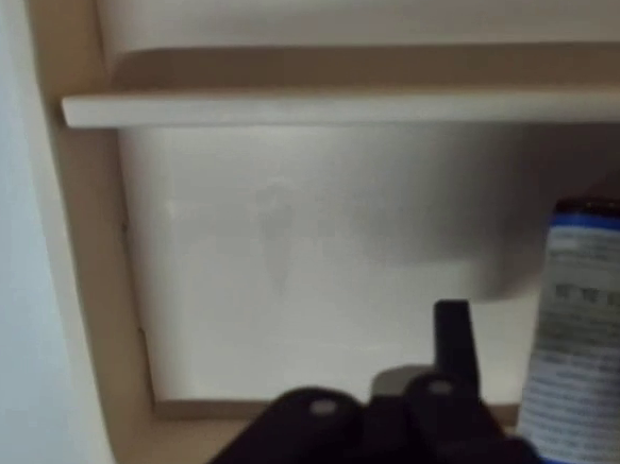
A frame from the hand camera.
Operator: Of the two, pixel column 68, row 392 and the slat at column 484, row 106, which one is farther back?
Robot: pixel column 68, row 392
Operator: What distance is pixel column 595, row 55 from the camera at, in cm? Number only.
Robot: 16.9
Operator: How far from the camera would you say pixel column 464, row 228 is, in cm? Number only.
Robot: 18.9
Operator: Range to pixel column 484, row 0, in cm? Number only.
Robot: 17.2
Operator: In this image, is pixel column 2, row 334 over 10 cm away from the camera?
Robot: yes
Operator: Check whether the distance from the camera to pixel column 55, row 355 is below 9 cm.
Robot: no
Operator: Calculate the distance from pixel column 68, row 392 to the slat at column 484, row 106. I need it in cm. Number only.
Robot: 13.9
